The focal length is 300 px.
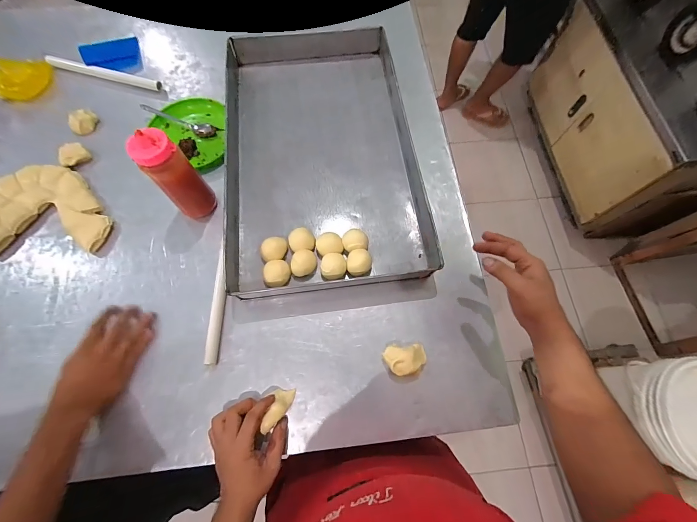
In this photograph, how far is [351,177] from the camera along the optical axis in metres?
0.631

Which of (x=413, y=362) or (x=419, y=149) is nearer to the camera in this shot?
(x=413, y=362)

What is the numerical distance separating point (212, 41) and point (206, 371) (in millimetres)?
799

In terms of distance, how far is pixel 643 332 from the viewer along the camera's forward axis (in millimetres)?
1331

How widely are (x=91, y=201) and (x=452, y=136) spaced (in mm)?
1666

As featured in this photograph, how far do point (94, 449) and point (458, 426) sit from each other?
0.548 meters

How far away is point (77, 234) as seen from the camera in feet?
1.850

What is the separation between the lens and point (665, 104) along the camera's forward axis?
111.7cm

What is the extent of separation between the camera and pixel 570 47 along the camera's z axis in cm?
129.4

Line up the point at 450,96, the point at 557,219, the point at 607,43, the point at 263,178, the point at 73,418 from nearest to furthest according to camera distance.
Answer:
1. the point at 73,418
2. the point at 263,178
3. the point at 607,43
4. the point at 557,219
5. the point at 450,96

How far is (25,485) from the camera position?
0.351 meters

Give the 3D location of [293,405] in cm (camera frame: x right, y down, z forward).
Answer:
(-8.9, 23.3, 48.7)

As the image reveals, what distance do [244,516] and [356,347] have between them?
268mm

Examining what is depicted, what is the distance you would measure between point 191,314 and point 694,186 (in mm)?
1651

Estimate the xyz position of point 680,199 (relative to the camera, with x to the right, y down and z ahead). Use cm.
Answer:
(123.0, -22.8, 112.6)

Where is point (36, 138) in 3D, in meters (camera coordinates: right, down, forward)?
(-0.697, -0.274, 0.678)

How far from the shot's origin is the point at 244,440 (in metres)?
0.426

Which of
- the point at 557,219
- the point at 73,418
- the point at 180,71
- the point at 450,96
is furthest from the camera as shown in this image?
the point at 450,96

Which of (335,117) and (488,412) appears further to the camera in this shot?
(335,117)

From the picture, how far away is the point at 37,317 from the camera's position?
1.701 ft

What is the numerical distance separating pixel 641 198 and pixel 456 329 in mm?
1252

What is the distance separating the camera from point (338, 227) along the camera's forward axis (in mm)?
592
